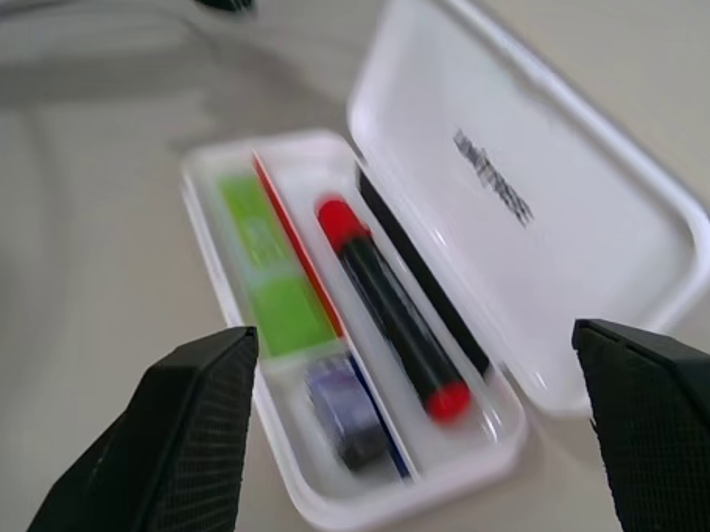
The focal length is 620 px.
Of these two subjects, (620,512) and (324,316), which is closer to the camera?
(620,512)

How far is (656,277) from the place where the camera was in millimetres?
201

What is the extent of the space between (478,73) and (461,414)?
14.4cm

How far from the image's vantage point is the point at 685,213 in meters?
0.19

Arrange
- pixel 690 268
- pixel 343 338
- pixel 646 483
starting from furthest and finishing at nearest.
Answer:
pixel 343 338
pixel 690 268
pixel 646 483

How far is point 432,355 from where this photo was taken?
0.24m

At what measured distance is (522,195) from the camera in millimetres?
253

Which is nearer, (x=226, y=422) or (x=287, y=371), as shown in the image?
(x=226, y=422)

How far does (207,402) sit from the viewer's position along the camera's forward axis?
7.5cm

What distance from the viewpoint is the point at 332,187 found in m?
0.33

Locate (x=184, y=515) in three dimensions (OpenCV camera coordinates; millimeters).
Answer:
(-18, 27, 65)

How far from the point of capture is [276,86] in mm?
393

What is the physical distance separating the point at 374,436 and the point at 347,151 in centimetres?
16.6

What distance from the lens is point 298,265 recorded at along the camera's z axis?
27.9 cm

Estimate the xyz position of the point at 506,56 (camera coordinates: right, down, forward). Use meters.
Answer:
(0.061, -0.084, 0.249)

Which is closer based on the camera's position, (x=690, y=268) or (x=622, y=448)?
(x=622, y=448)

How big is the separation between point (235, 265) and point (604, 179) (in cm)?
15.9

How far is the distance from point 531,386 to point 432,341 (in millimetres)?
43

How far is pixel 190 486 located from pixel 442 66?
25.2 centimetres

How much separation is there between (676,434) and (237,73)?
1.232 ft

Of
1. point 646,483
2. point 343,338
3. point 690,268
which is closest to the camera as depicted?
point 646,483

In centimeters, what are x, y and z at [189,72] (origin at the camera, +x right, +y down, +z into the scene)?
(-10.5, -12.2, 39.7)

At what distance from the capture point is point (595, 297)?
22.6 cm
